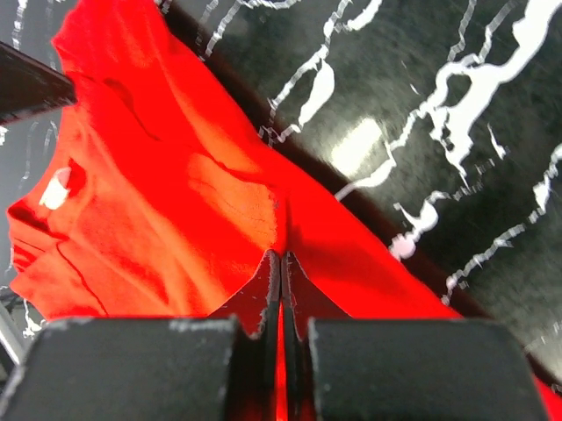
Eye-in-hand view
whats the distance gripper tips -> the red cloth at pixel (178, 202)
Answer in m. Around 0.064 m to the red cloth at pixel (178, 202).
